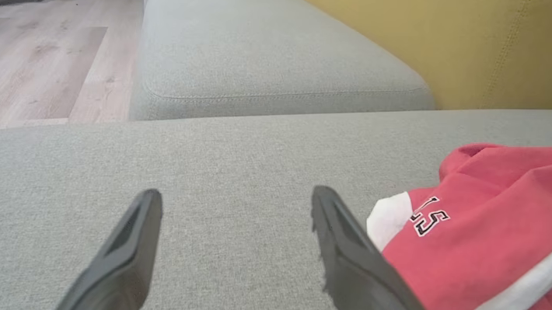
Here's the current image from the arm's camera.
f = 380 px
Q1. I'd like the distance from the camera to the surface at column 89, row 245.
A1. 264 millimetres

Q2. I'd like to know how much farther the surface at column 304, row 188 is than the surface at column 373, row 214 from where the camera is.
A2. 54 millimetres

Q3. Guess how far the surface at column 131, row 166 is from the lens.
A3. 357 millimetres

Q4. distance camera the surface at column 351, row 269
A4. 83 millimetres

